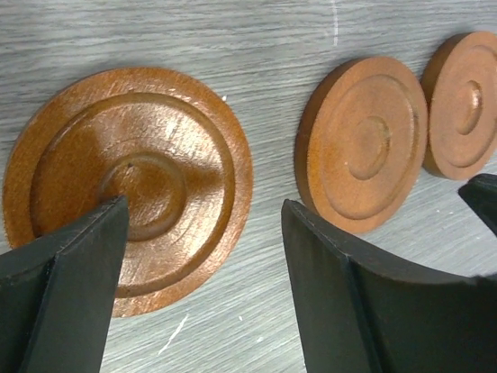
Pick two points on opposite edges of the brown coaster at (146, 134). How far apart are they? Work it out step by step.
True size ≈ 10.7 cm
Opposite edges: (35, 116), (231, 249)
Size in pixels = √((231 - 35)² + (249 - 116)²) = 237 px
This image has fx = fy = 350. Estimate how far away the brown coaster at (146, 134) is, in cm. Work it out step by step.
Depth = focal length · true size / size in pixels = 350 · 10.7 / 237 = 15.8 cm
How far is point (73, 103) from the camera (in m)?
0.130
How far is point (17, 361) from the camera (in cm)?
6.8
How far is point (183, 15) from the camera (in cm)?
15.3
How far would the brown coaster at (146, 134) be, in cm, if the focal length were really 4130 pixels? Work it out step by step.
Depth = focal length · true size / size in pixels = 4130 · 10.7 / 237 = 186.5 cm
